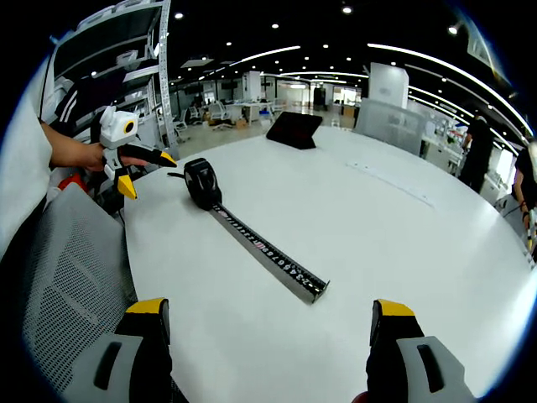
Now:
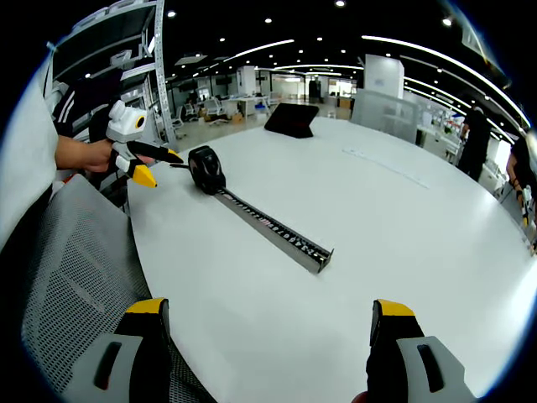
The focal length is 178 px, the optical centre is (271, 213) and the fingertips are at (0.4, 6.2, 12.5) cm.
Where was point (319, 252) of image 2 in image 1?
[314, 283]
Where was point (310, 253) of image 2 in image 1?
[305, 282]
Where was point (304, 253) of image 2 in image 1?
[298, 282]
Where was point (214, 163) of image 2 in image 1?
[209, 178]
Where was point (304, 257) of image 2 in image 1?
[299, 287]
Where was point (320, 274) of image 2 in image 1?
[314, 305]
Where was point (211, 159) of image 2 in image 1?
[206, 173]
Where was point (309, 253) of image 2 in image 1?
[303, 283]
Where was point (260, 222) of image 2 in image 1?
[254, 245]
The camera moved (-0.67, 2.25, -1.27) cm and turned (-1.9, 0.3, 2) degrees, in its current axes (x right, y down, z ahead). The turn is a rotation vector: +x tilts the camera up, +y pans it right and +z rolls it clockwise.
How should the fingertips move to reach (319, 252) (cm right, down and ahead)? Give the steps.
In image 1: (314, 283)
Lens distortion: too large to triangulate
Estimated depth ≈ 19.8 cm
Right of the camera ≈ 5.6 cm
Down from the camera ≈ 4.6 cm
From the fingertips = (right, down, depth) - fingertips = (5.6, 4.6, 19.8) - (0.4, 6.2, 12.5) = (5.2, -1.6, 7.3) cm
If I closed now, would that point be between the fingertips? no
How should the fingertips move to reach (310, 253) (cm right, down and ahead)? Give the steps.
In image 1: (305, 282)
Lens distortion: too large to triangulate
Estimated depth ≈ 19.9 cm
Right of the camera ≈ 4.6 cm
Down from the camera ≈ 4.6 cm
From the fingertips = (right, down, depth) - fingertips = (4.6, 4.6, 19.9) - (0.4, 6.2, 12.5) = (4.2, -1.6, 7.4) cm
If I closed now, would that point be between the fingertips? no
